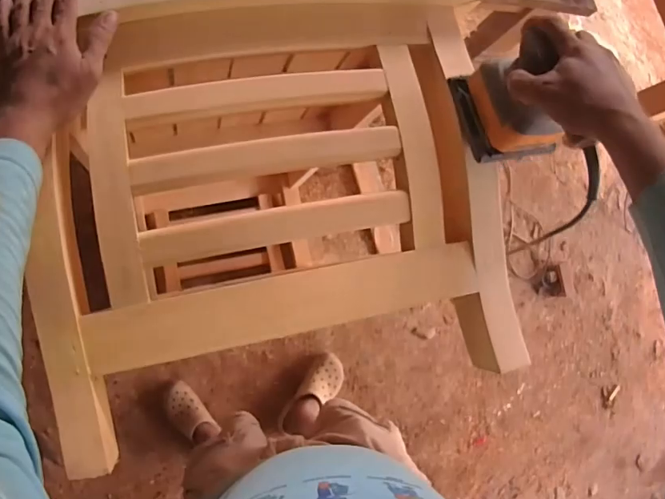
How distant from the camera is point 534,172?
5.550 ft

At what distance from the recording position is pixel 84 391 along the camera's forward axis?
15.48 inches

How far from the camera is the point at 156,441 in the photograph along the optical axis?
130.5cm

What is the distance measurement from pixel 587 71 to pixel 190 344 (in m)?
0.429

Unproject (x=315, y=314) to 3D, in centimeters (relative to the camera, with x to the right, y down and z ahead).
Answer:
(-1.7, 6.2, 47.1)

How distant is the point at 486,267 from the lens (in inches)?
20.42

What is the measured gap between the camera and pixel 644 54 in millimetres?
2018

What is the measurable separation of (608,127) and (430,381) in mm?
1329

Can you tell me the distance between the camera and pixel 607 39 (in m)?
1.826

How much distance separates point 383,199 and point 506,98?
15.9 cm

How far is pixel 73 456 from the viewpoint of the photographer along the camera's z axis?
0.371 metres

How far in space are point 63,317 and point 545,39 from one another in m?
0.501

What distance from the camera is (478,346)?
1.704 ft

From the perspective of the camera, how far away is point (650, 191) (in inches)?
12.43

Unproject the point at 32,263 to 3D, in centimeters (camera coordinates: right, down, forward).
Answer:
(-26.9, 0.9, 38.2)

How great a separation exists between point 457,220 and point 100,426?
1.385 ft

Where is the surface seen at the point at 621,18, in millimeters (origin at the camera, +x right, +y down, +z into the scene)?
(1410, -1177, 1950)
